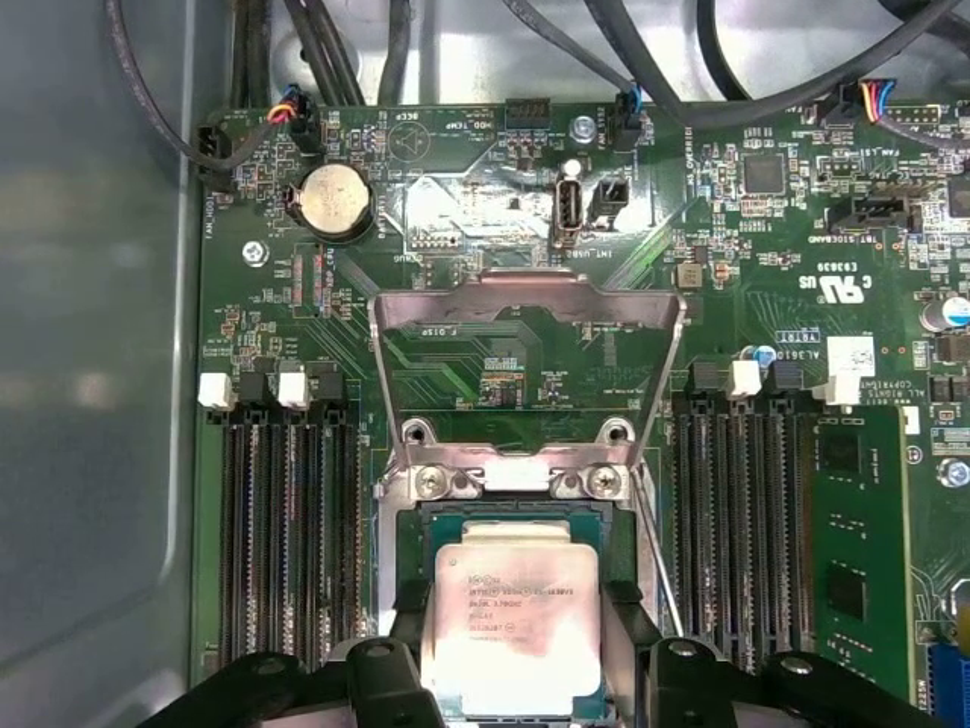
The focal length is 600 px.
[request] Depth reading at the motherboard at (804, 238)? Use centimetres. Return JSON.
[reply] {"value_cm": 17.0}
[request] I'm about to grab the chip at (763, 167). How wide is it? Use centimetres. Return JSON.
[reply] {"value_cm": 1.1}
